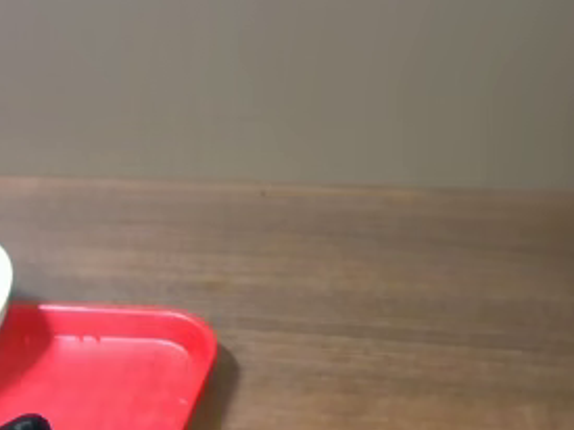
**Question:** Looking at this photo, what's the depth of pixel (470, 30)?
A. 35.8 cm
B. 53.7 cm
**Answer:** B

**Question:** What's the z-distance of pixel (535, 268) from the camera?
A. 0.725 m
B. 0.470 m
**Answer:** B

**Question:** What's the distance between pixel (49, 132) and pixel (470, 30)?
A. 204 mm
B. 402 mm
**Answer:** B

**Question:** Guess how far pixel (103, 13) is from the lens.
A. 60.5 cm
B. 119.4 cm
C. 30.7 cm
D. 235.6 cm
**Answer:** A

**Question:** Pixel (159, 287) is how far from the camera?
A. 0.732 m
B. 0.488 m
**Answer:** B

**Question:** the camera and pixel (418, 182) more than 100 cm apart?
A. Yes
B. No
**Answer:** B

